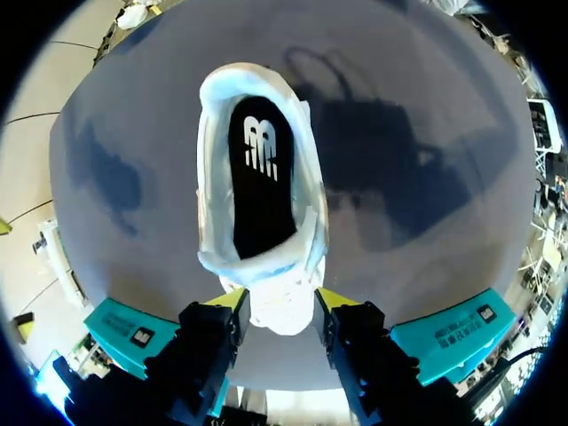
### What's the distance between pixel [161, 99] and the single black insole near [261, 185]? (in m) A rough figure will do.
approx 0.20 meters

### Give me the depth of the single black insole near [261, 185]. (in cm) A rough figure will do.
The single black insole near [261, 185] sits about 17 centimeters away.

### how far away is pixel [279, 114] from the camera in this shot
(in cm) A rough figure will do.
Its depth is about 15 centimeters.

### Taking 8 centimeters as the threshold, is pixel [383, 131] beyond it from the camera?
Yes

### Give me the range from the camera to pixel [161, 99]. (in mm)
Somewhere near 184 millimeters.

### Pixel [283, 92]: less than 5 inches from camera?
Yes

